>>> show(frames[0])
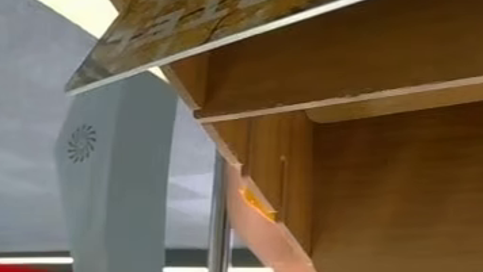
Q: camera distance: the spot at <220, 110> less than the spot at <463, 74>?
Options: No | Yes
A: No
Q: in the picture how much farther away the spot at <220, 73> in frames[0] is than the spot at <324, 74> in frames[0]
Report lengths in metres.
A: 0.024 metres.
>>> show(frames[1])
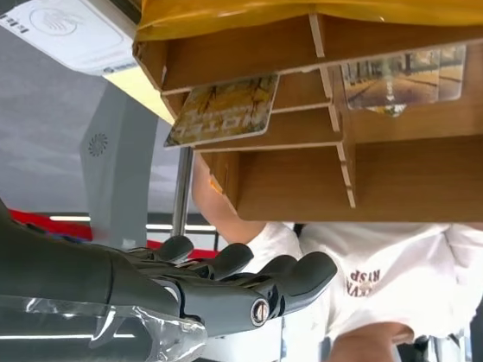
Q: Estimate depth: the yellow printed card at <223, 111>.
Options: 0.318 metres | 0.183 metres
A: 0.183 metres
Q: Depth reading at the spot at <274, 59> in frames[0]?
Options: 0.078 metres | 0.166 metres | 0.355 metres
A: 0.166 metres
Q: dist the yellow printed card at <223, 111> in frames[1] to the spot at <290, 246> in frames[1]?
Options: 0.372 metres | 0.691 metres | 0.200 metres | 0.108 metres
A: 0.691 metres
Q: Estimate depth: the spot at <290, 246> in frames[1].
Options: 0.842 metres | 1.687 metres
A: 0.842 metres
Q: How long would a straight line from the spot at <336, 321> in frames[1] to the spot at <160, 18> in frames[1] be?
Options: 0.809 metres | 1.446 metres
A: 0.809 metres
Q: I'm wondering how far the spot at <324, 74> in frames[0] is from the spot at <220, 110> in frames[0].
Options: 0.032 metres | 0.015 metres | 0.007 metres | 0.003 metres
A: 0.032 metres
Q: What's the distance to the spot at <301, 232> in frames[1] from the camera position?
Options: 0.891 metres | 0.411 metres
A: 0.891 metres
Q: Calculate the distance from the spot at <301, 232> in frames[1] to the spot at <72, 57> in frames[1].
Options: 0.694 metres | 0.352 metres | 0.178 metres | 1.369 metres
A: 0.694 metres
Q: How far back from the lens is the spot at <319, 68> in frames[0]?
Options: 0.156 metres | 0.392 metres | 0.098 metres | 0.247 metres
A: 0.156 metres
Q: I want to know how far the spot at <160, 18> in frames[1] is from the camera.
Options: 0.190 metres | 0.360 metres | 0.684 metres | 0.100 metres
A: 0.190 metres
